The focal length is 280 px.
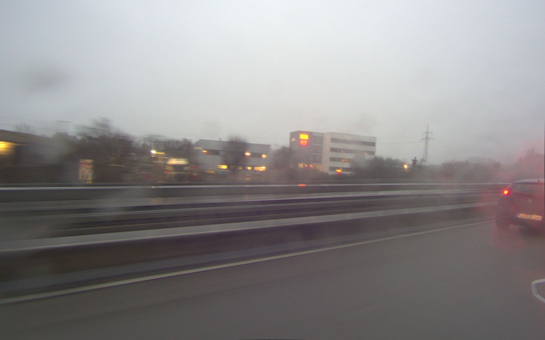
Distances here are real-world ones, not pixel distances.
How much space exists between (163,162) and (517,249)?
65.6 feet

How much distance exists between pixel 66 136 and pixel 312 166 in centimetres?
2118

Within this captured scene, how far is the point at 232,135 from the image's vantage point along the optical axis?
45.0 metres

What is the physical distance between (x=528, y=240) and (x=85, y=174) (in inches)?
814

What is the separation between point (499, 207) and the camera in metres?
6.64

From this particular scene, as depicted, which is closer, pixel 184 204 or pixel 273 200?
pixel 184 204

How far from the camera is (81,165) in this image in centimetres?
1702

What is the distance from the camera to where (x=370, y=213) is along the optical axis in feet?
26.7

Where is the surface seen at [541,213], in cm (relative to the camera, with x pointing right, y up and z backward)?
(577, -87, -605)

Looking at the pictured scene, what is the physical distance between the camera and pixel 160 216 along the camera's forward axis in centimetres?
519

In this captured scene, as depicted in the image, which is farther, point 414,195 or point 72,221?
point 414,195

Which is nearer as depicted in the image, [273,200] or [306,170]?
[273,200]

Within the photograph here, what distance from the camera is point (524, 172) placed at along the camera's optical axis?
21.0 feet

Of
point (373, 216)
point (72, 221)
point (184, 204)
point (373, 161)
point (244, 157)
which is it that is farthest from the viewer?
point (244, 157)

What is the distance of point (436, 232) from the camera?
701cm

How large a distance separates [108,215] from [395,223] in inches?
278

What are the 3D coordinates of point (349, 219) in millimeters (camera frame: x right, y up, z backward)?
(2063, -1246, -7693)

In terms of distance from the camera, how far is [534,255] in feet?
17.6

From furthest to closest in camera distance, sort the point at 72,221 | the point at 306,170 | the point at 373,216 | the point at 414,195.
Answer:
the point at 306,170, the point at 414,195, the point at 373,216, the point at 72,221

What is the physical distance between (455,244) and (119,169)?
1997 centimetres

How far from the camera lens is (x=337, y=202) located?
7326mm

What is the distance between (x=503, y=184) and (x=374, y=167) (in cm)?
3342

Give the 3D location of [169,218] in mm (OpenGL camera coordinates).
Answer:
(-1964, -830, -5238)
